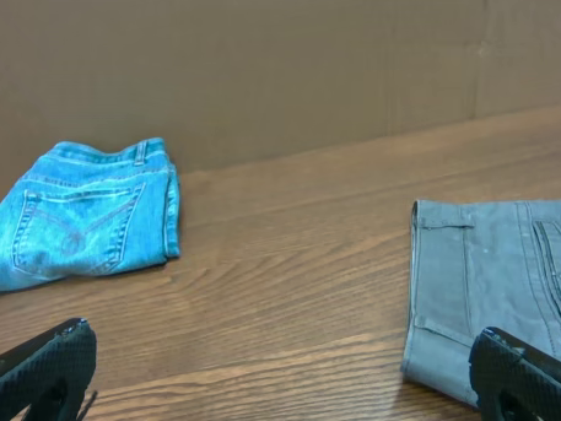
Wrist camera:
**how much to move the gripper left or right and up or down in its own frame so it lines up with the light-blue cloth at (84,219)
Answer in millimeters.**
Left 232 millimeters; down 146 millimeters

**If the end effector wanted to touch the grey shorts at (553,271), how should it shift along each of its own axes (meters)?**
Right 0.22 meters; down 0.13 meters; forward 0.20 meters

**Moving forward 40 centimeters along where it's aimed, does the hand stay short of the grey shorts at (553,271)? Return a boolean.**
False

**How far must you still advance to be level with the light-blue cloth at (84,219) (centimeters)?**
33 centimeters

